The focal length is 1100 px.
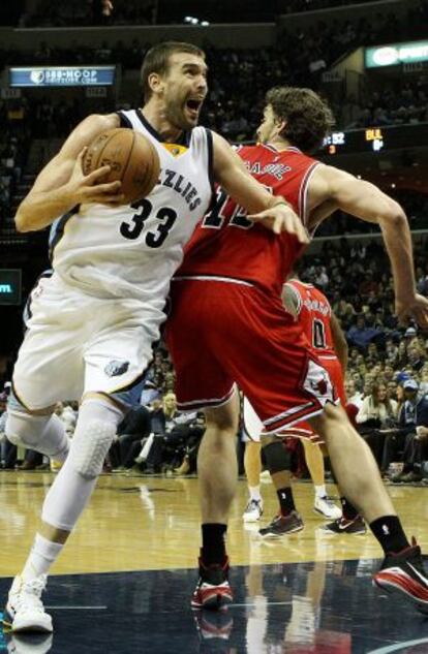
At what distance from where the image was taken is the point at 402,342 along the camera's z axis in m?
15.6

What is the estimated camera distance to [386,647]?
3010 mm

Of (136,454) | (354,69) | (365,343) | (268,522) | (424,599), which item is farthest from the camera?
(354,69)

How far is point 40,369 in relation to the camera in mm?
3535

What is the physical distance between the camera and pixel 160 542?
239 inches

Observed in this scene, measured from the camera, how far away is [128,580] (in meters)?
4.30

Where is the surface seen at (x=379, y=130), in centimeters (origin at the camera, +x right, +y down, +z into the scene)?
(352, -416, 2334)

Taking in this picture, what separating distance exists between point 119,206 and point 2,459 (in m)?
13.0

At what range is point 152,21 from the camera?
32.2 m

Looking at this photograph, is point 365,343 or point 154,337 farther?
point 365,343

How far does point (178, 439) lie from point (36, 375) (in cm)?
1064

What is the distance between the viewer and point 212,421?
4117 millimetres

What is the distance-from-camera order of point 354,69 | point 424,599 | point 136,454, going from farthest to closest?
point 354,69, point 136,454, point 424,599

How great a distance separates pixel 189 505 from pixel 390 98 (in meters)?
18.0

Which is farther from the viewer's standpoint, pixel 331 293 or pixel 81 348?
pixel 331 293

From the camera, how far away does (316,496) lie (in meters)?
7.72

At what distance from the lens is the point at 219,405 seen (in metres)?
4.04

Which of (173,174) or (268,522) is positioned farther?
(268,522)

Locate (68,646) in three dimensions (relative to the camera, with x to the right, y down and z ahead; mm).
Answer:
(-395, 868, 2992)

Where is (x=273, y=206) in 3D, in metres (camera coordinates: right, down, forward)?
(0.20, -0.41, 3.70)

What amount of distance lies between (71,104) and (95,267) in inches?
1122

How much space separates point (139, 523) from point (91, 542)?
1.40 m

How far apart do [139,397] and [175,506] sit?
553 centimetres
